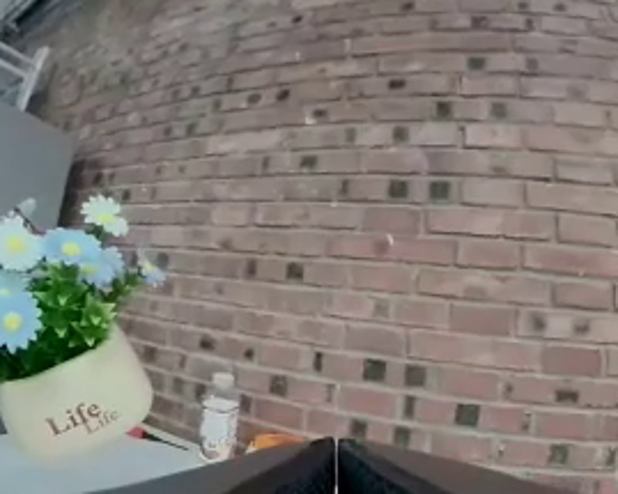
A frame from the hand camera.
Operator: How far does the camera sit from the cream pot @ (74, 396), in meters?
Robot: Around 0.216 m
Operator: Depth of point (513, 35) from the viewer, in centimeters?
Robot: Around 62.2 cm
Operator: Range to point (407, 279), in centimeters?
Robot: Around 61.7 cm
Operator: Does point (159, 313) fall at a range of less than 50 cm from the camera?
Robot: No
